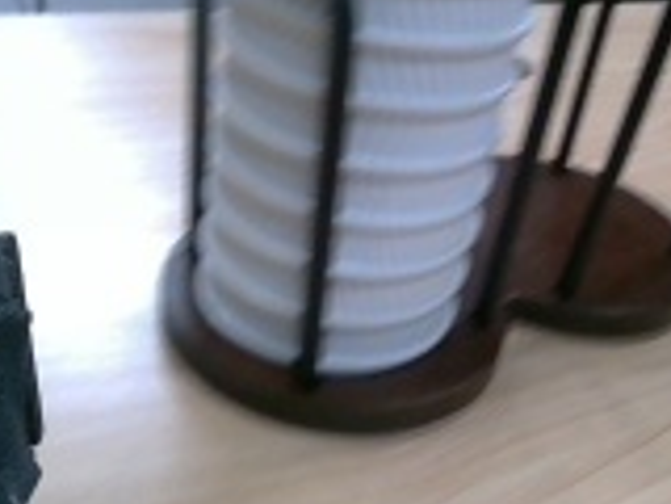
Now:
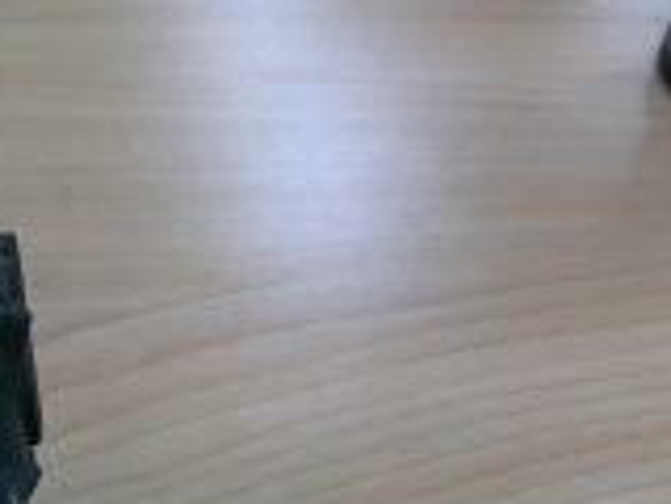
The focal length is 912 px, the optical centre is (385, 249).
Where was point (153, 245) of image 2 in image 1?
out of view
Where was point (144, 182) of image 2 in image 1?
out of view
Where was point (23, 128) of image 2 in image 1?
out of view
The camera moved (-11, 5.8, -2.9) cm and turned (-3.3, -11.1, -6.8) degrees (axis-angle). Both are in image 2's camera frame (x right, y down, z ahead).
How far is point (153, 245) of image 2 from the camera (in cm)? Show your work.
In image 1: out of view, so can't triangulate
Estimated depth ≈ 20.1 cm
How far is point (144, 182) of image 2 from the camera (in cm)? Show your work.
In image 1: out of view, so can't triangulate
Estimated depth ≈ 21.8 cm
